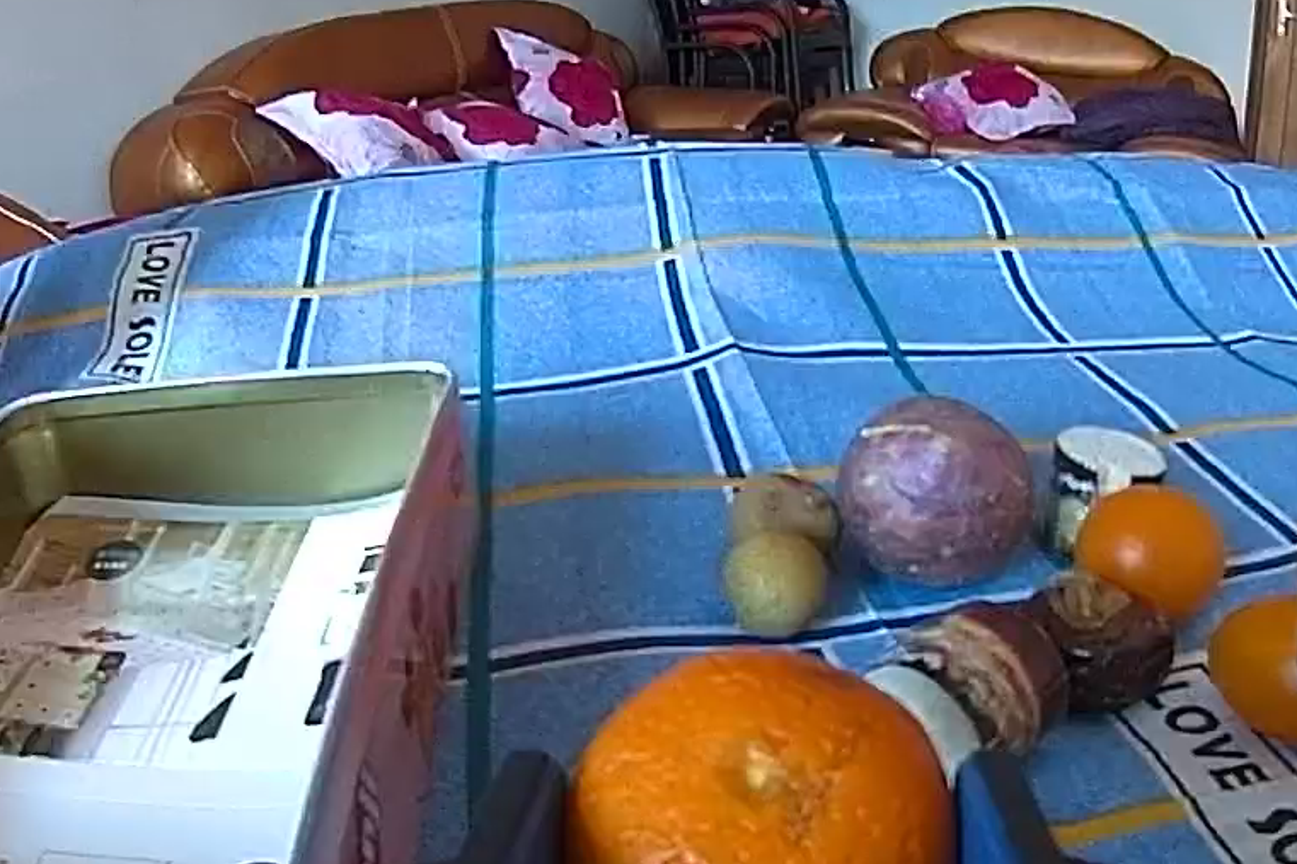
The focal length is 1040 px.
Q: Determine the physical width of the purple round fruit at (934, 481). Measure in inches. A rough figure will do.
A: Approximately 2 inches.
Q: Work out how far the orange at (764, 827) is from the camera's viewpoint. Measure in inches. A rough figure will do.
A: Approximately 4 inches.
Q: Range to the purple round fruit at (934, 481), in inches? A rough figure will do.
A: Approximately 10 inches.
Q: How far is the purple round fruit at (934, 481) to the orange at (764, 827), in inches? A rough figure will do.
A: Approximately 6 inches.
